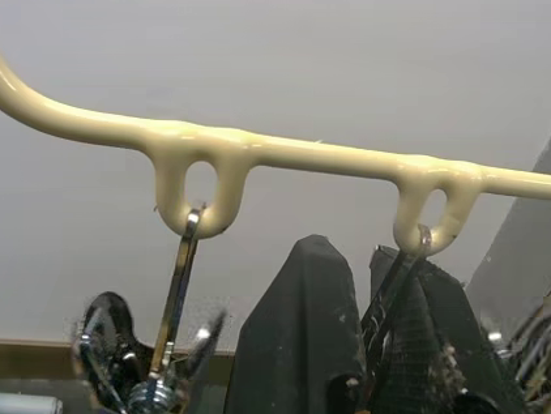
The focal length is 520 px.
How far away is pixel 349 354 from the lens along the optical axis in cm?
6.5

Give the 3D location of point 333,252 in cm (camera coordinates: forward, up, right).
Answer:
(8.9, -0.8, 1.0)

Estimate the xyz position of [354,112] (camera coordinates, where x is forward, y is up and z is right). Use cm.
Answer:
(66.0, 11.8, 10.2)

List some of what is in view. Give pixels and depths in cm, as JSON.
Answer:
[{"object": "clip", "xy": [385, 314], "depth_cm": 8.5}]

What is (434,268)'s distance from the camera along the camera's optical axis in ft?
0.289

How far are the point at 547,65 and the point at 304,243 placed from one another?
2.242 feet

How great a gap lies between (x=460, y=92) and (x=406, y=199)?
0.622m

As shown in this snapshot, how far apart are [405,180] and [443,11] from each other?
0.580 meters

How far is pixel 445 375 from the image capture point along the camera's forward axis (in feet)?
0.212

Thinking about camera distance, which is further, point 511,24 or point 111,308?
point 511,24

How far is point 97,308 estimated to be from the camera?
13.2 centimetres

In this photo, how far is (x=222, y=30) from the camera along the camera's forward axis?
59.5 centimetres

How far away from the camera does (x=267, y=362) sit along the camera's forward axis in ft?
0.216

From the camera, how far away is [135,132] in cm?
9.4

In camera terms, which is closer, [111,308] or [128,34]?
[111,308]

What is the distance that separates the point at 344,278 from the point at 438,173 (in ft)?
0.099

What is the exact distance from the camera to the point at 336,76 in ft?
2.079

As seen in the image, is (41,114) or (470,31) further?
(470,31)
